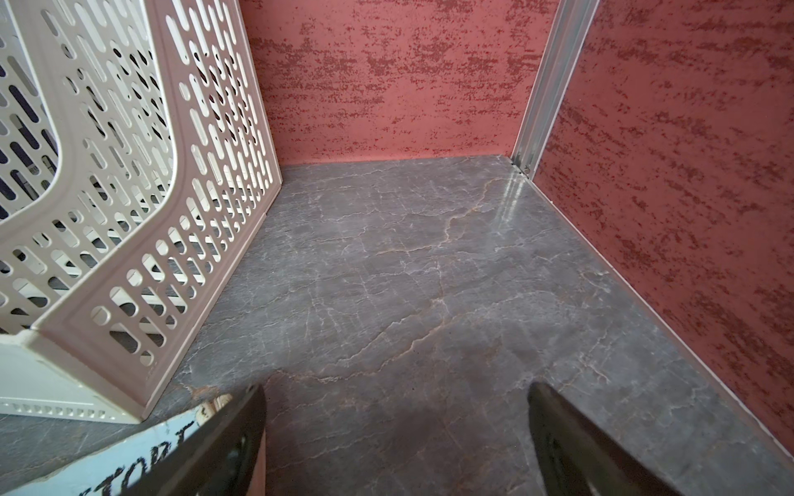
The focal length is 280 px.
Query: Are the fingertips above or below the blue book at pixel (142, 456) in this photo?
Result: above
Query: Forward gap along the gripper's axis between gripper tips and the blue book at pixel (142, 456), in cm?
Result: 1.3cm
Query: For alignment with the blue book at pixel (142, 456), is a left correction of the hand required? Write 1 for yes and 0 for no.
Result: 1
